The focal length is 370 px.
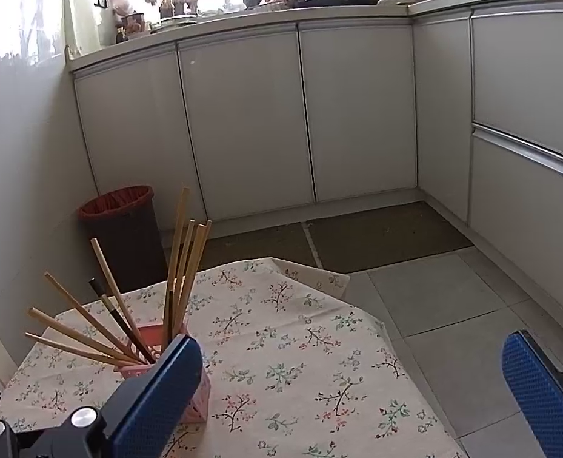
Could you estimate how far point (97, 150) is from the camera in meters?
1.204

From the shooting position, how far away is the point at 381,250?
1154 mm

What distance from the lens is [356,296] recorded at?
971 millimetres

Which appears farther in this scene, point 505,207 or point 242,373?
point 505,207

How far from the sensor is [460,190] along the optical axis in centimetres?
103.1

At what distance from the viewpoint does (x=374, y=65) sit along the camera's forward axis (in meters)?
1.162

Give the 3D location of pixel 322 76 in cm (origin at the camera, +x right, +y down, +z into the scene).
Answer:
(12.3, -50.9, 117.0)

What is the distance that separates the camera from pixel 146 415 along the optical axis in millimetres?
79

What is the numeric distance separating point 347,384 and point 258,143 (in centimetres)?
98.5

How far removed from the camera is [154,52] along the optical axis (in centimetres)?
108.8

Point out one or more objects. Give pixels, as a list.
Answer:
- holder (197,406)

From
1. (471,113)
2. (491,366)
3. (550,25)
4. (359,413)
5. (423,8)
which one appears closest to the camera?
(359,413)

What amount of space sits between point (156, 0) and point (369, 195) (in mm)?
1373

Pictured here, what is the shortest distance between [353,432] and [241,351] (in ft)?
0.646

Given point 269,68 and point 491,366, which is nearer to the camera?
point 491,366

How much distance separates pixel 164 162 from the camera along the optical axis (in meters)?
1.250

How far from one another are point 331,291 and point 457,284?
43.8cm

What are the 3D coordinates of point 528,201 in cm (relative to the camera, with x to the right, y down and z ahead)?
(55.2, -6.5, 71.0)
